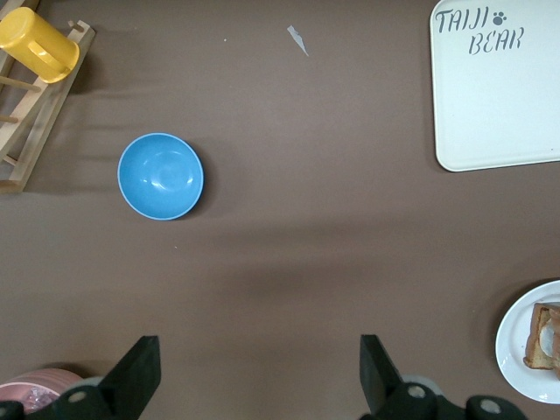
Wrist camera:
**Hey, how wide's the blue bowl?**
Roughly 135 mm.

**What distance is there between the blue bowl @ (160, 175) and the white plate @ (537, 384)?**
Roughly 728 mm.

